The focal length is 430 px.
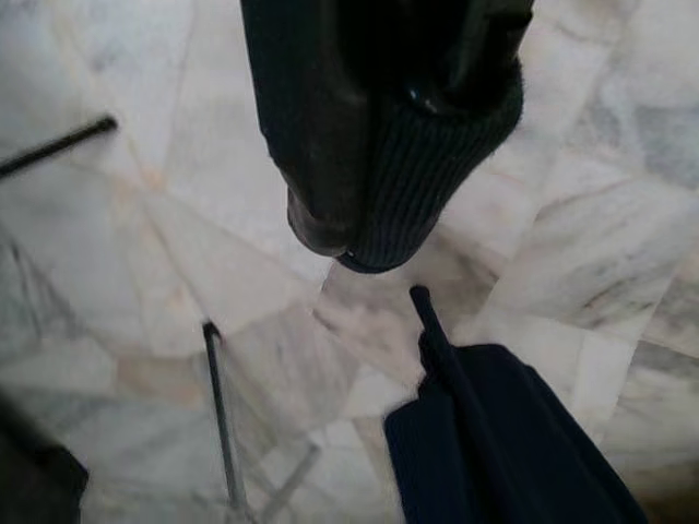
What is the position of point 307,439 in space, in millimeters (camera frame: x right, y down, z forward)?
(-99, 403, 1018)

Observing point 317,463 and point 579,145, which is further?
point 317,463

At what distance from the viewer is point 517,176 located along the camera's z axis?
72.4cm

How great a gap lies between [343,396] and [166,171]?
58.0cm

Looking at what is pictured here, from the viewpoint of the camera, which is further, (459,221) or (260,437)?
(260,437)

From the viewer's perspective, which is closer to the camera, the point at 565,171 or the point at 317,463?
the point at 565,171

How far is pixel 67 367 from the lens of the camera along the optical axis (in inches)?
35.60

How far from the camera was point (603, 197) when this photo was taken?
0.750 m

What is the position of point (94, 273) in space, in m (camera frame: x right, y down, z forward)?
(-0.483, 0.011, 0.819)

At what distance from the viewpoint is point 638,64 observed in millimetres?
645

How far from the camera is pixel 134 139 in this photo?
690 mm

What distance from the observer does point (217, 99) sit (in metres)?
0.658

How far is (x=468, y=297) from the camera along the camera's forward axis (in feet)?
2.758

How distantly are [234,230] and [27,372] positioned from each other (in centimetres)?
57.2

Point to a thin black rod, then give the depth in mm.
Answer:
(431, 329), 658 mm

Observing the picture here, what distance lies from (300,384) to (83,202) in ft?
1.788

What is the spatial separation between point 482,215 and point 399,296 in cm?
21.4

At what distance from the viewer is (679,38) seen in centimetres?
63.1
